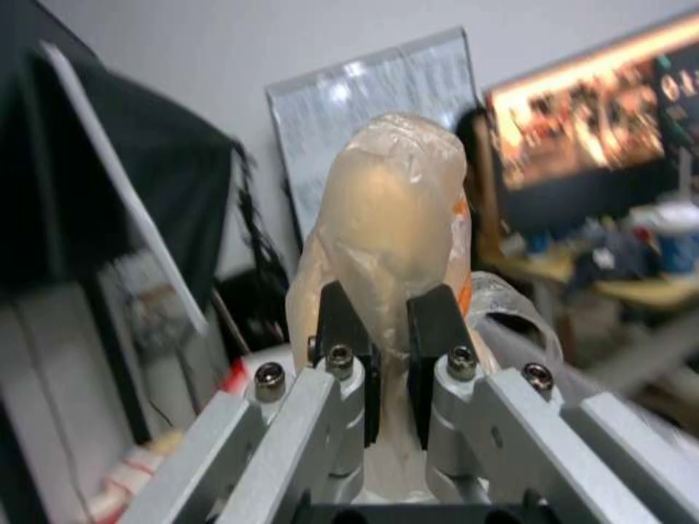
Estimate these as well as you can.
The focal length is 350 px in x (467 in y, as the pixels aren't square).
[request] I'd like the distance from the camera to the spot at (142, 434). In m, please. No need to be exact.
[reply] Approximately 1.2 m.
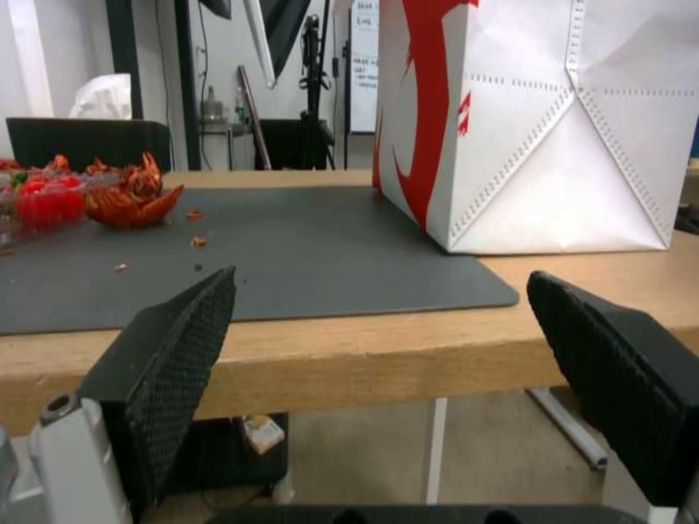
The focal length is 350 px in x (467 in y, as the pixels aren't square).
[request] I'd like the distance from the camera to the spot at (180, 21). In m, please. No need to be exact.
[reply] Approximately 1.2 m.
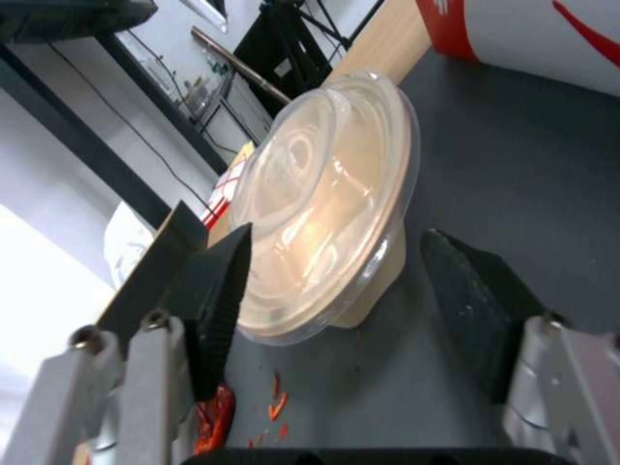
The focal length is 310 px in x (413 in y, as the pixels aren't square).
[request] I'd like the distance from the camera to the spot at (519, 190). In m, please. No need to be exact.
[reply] Approximately 0.2 m.
